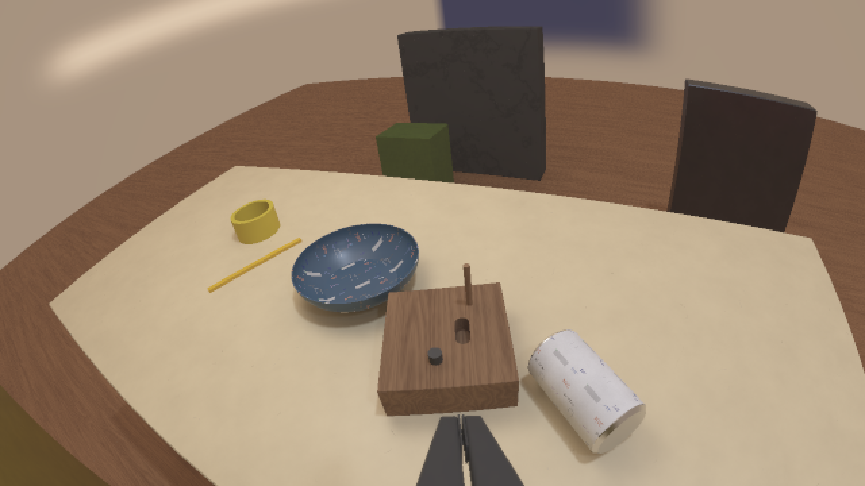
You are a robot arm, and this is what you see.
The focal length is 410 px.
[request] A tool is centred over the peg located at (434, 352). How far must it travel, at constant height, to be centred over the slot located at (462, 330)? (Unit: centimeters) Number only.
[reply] 4.9
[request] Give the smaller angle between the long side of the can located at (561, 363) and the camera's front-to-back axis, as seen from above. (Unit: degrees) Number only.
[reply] 18
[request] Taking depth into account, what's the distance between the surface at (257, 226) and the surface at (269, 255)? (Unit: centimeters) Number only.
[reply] 8.0
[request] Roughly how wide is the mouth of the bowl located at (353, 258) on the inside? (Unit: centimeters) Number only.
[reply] 18.6
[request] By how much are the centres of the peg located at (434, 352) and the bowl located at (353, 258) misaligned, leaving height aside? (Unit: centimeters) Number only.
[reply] 22.8
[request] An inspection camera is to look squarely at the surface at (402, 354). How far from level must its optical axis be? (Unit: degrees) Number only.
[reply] 90
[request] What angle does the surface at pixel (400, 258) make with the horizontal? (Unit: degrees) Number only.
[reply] 37
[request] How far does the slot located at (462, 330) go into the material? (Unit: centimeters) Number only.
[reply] 2.1
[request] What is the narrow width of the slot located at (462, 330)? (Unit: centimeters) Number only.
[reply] 1.6
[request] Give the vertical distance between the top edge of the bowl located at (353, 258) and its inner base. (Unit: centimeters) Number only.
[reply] 4.4
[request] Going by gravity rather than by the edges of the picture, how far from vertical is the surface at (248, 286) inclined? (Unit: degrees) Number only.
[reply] 90
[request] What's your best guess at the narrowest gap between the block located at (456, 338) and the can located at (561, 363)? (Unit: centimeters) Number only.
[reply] 1.4
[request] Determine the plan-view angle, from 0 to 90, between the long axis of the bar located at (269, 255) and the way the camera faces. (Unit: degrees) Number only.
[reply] 52
